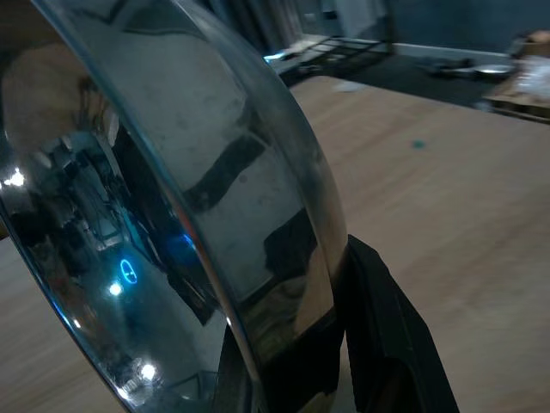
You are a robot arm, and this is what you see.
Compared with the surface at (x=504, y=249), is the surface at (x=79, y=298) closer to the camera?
yes
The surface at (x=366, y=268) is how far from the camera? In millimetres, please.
approximately 79 mm
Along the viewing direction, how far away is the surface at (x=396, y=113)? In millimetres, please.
approximately 403 mm
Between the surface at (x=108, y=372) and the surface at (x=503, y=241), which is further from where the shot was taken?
the surface at (x=503, y=241)
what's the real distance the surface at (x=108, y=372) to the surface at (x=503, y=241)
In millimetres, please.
approximately 244 mm
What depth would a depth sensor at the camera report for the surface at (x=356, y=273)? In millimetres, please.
approximately 78 mm
